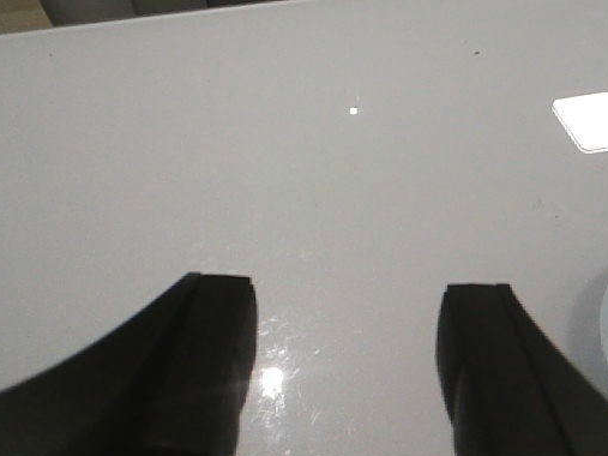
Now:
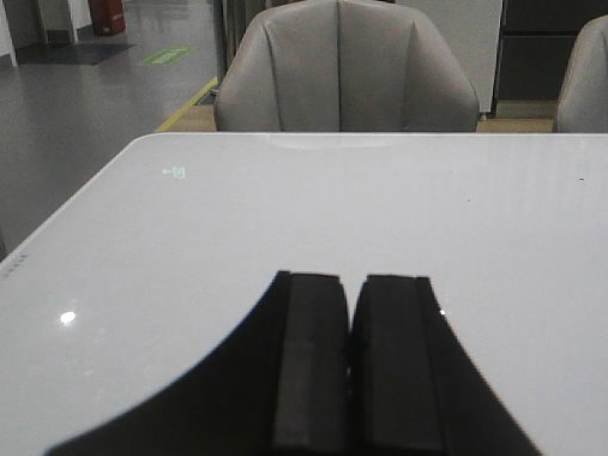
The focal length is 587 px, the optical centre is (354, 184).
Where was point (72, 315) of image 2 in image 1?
out of view
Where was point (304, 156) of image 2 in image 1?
[158, 57]
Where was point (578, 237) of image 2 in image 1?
[475, 144]
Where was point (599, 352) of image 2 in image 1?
hidden
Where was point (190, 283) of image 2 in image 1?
[38, 293]
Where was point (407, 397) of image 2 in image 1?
on the gripper
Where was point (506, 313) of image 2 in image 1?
[403, 274]
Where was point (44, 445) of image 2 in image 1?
out of view
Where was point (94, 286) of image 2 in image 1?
out of view
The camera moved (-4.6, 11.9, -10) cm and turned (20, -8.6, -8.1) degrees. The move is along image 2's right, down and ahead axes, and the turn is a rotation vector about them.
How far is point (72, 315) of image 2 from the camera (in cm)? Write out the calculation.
In image 1: out of view, so can't triangulate
Depth by eye ≈ 49.5 cm
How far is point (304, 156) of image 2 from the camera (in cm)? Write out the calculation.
In image 1: (158, 57)
Lens distortion: small
Without the rotation = (158, 57) rotated by (-20, 8.6, 8.1) degrees = (260, 246)
Parallax in y = 246 − 156 = 90 px
Pixels from centre = 246 − 184 = 62 px
Depth = (focal length × move down − pixels from centre × move ahead) ÷ parallax = (587 × 11.9 − 62 × (-10)) ÷ 90 = (6985.3 − (-620)) ÷ 90 = 7605.3 ÷ 90 = 84.5 cm
